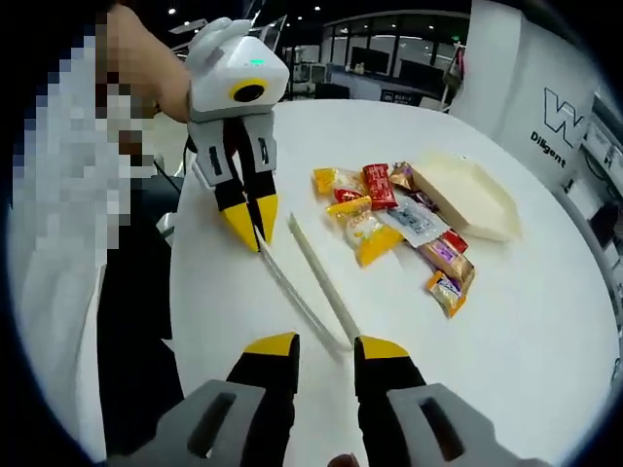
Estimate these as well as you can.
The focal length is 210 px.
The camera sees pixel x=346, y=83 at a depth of 207.9 centimetres.
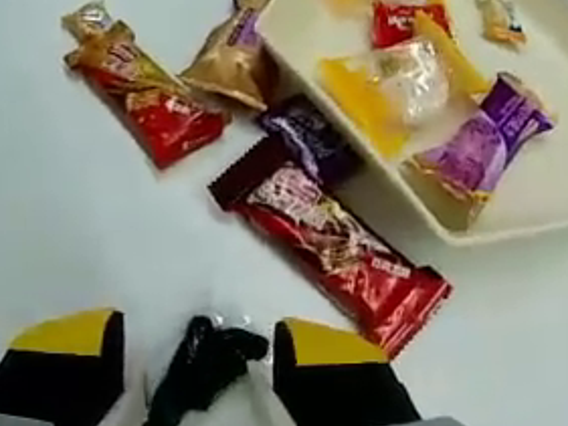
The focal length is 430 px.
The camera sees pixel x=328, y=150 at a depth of 17.3 centimetres.
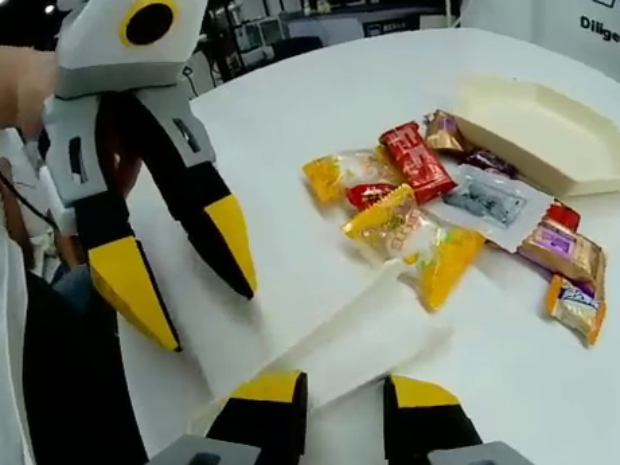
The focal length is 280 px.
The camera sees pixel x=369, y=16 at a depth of 169.3 centimetres.
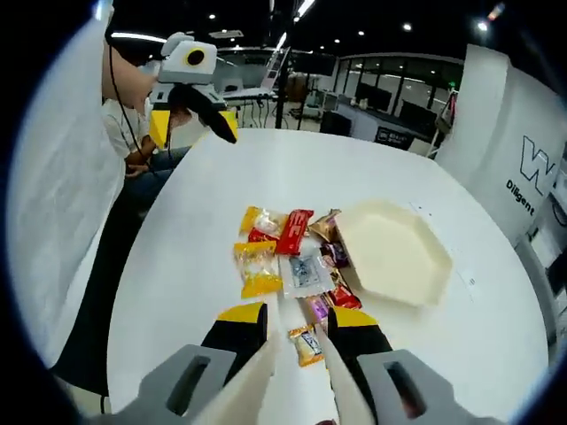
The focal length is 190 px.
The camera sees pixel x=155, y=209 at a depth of 27.4 centimetres.
